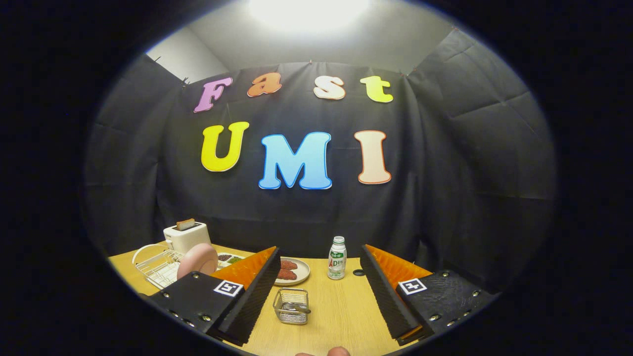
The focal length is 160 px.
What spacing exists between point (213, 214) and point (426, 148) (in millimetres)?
1209

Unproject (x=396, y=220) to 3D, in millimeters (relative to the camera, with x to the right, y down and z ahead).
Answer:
(380, 212, 750)

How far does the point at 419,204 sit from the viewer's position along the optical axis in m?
0.740

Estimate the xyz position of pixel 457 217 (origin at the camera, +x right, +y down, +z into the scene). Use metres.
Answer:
(0.615, 0.173, 0.527)

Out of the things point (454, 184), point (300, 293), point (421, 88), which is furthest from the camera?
point (421, 88)

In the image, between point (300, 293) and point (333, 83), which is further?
point (333, 83)

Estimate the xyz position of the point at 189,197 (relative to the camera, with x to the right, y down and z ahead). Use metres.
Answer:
(-0.769, 0.086, 0.704)

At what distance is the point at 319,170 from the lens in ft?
2.432

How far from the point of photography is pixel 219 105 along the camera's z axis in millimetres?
745

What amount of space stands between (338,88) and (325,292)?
3.600 feet

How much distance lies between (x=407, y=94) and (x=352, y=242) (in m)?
1.054

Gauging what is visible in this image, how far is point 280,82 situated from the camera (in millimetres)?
774

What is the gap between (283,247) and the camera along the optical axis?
2.350 feet

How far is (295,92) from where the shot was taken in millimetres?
771

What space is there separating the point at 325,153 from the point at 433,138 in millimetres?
588

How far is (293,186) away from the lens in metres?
0.735

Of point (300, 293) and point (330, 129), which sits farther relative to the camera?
point (330, 129)

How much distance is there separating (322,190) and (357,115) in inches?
19.23

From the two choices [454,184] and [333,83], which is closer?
[454,184]

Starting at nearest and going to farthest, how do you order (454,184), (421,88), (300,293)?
(300,293)
(454,184)
(421,88)

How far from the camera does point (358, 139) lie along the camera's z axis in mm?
761

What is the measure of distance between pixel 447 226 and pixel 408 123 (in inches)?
26.16

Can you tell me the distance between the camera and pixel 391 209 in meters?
0.741
